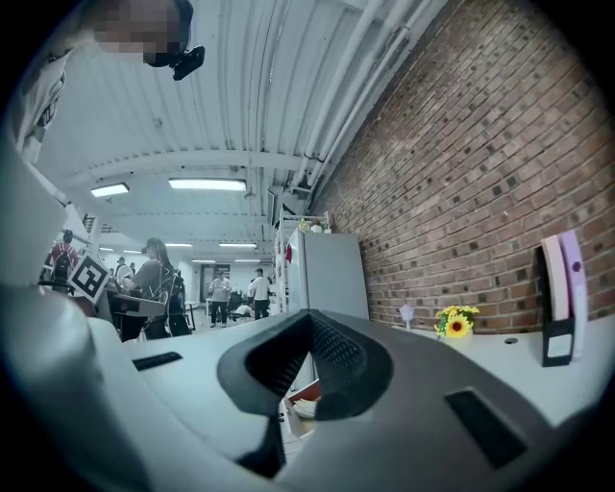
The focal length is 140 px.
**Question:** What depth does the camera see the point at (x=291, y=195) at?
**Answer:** 249.8 cm

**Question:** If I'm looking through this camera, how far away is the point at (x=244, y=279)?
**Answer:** 450.5 cm

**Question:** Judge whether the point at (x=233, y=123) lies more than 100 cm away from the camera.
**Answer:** Yes

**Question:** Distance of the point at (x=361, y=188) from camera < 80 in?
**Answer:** Yes

